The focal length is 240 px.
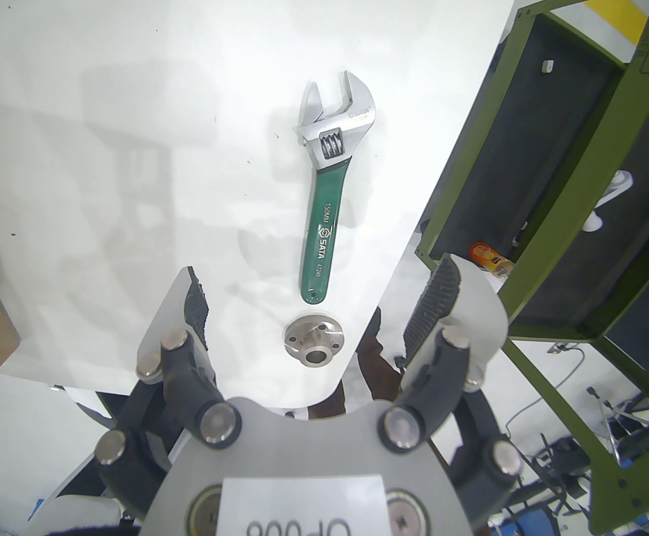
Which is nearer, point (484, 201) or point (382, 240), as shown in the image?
point (382, 240)

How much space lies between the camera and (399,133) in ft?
0.47

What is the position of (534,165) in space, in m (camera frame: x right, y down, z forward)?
(0.640, -0.274, 0.666)

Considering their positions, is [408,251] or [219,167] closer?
[219,167]

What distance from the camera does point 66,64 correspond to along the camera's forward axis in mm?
111

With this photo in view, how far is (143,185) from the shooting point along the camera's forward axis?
0.15 meters

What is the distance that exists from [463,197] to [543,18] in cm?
43.8

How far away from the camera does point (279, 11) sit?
0.360 ft

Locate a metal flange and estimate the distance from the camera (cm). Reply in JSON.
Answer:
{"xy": [312, 341], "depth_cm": 20.6}

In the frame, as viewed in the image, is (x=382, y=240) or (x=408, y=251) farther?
(x=408, y=251)

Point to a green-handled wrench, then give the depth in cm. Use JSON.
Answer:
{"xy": [328, 202], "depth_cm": 15.3}

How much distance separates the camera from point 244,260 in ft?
0.60

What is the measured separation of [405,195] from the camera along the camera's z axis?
0.536 feet

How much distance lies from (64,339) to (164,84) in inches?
9.54

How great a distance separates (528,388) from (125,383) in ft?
7.68

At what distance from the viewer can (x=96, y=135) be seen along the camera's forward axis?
0.13m

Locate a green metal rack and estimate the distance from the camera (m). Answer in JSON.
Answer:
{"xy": [559, 178], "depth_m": 0.684}

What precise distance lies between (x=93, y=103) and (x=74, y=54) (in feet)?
0.08

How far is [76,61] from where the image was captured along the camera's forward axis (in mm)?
111

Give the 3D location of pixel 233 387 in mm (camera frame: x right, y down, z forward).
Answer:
(-92, 141, 263)
